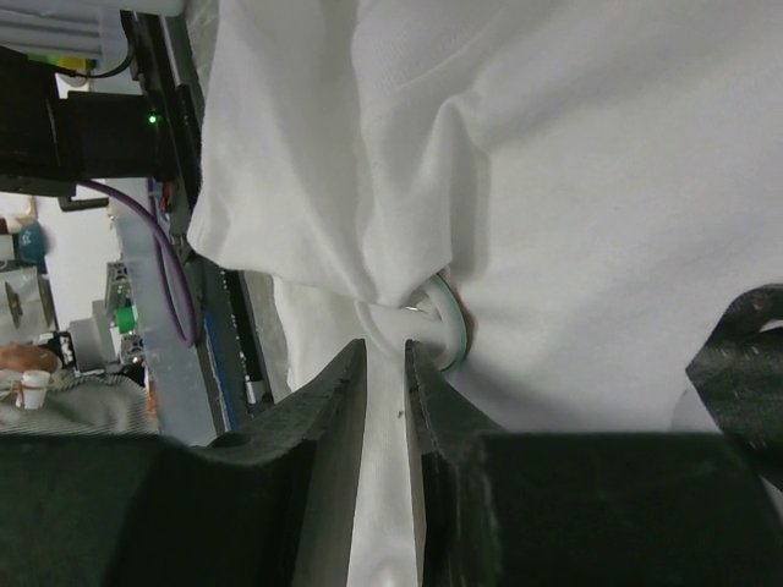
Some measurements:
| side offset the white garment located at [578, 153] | Right by 4.3 centimetres |
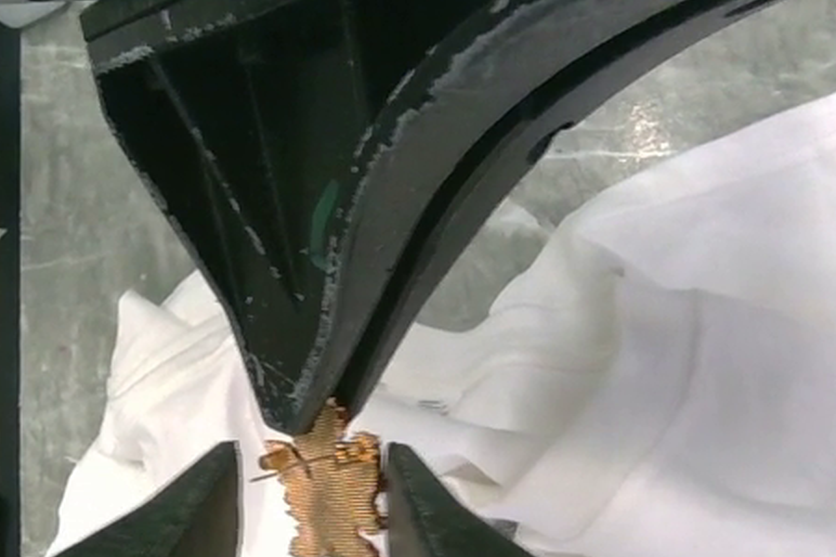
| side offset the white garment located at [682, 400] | Right by 10.3 centimetres |
